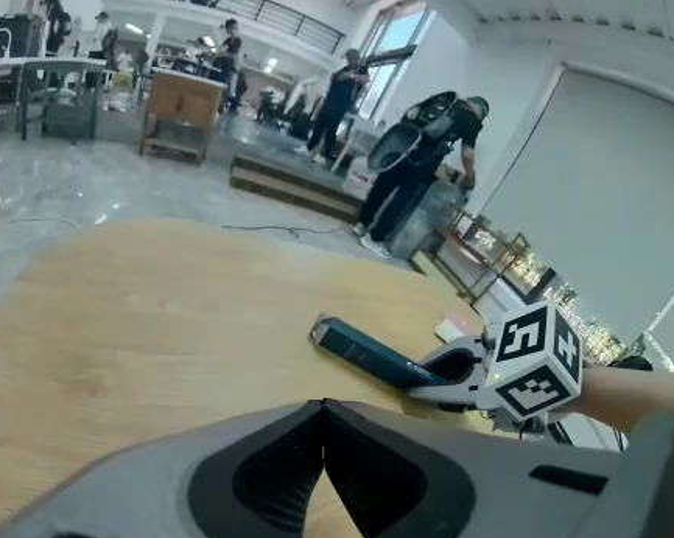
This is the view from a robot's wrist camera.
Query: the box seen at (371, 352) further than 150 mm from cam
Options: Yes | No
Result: Yes
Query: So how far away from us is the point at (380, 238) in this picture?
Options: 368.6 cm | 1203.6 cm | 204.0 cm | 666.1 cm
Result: 204.0 cm
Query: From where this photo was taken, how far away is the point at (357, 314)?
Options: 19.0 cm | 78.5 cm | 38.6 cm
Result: 38.6 cm
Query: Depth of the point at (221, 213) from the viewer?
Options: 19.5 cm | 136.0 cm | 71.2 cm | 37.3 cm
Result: 136.0 cm
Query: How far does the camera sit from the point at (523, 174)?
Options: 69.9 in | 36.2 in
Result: 69.9 in
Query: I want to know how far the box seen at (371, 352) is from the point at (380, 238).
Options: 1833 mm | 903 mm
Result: 1833 mm
